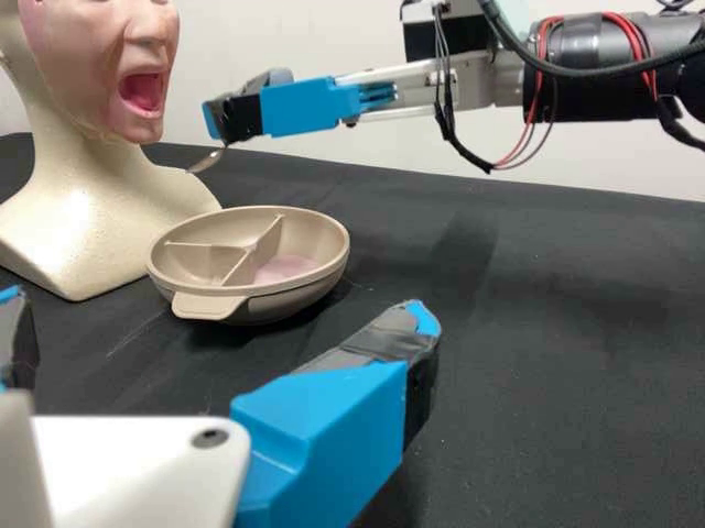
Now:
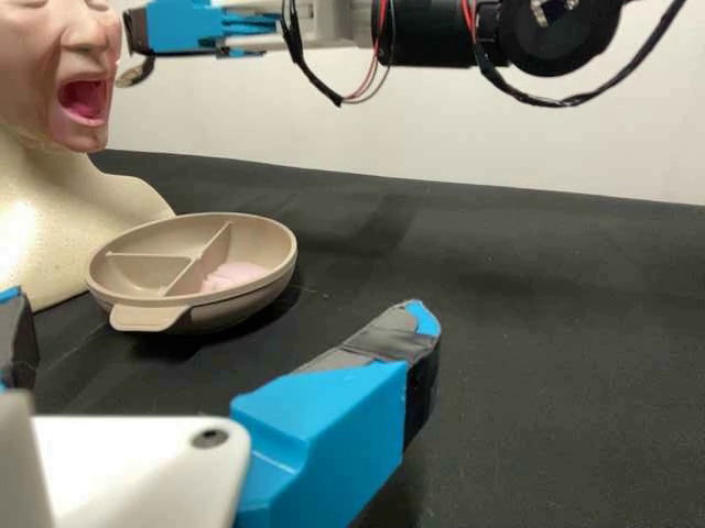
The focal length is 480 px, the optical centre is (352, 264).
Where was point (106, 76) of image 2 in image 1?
[164, 69]
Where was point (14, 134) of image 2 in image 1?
[74, 125]
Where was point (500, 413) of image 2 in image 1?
[558, 416]
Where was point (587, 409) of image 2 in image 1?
[649, 416]
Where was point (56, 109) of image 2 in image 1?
[116, 101]
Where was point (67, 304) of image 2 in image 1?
[122, 291]
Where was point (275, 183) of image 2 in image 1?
[318, 178]
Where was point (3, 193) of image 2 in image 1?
[62, 181]
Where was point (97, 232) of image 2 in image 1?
[149, 222]
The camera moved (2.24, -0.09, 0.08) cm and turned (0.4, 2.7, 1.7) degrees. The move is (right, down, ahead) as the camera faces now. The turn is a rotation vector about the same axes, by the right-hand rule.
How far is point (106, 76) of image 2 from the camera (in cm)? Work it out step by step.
Same point in image 1: (164, 69)
Lens distortion: small
Without the rotation = (164, 69) rotated by (-0.4, -2.7, -1.7) degrees = (132, 75)
Shift in x = 132 − 106 = 26 px
Pixels from centre = 132 − 352 = -220 px
Depth = (focal length × move right − pixels from centre × move ahead) / shift = (480 × 2.24 − (-220) × 0.08) / 26 = (1075.2 − (-17.6)) / 26 = 1092.8 / 26 = 42.0 cm
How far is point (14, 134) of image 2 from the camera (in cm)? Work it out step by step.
Same point in image 1: (74, 125)
Lens distortion: small
Without the rotation = (74, 125) rotated by (-0.4, -2.7, -1.7) degrees = (39, 133)
Shift in x = 39 − 14 = 25 px
Pixels from centre = 39 − 352 = -313 px
Depth = (focal length × move right − pixels from centre × move ahead) / shift = (480 × 2.24 − (-313) × 0.08) / 25 = (1075.2 − (-25.04)) / 25 = 1100.24 / 25 = 44.0 cm
